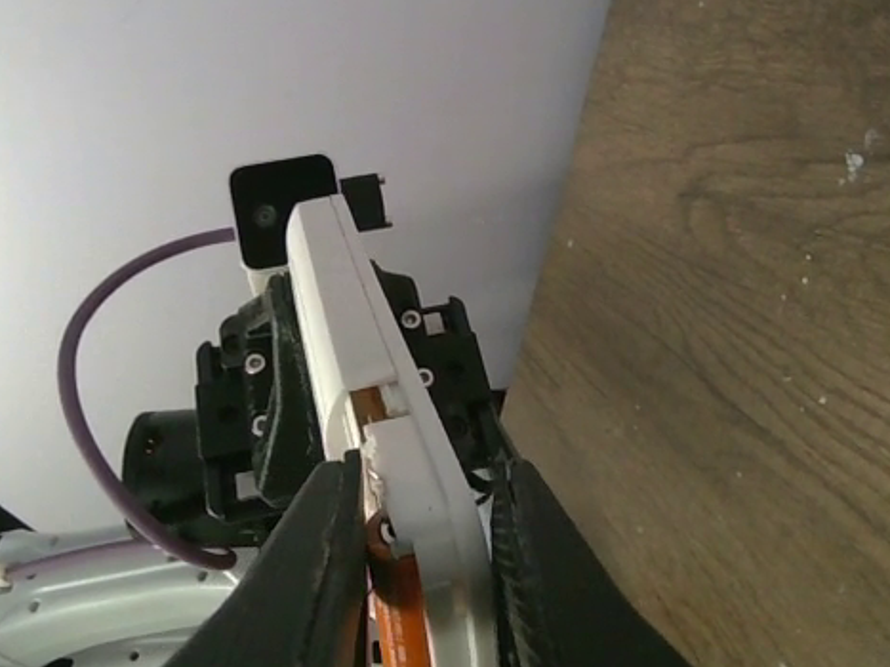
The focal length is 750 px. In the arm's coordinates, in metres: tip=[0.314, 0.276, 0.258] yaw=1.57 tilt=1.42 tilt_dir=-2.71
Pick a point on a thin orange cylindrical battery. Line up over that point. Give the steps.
Thin orange cylindrical battery: at (395, 574)
Where the gripper would land: (460, 504)
Gap right in the picture ≈ 0.000 m
Gap up in the picture ≈ -0.009 m
Picture right, in the arm's axes = (cos(yaw), sin(yaw)) = (cos(1.57), sin(1.57)) = (0.001, 1.000)
Picture up, in the arm's axes = (-sin(yaw), cos(yaw)) = (-1.000, 0.001)
Move = gap right * picture right + gap up * picture up = 0.000 * (0.001, 1.000) + (-0.009) * (-1.000, 0.001) = (0.009, 0.000) m
Goal = tip + move = (0.314, 0.276) + (0.009, 0.000) = (0.323, 0.276) m
Distance to move = sqrt(0.009^2 + 0.000^2) = 0.009 m
Lined up already (within 0.02 m)? 0.009 < 0.02, so yes
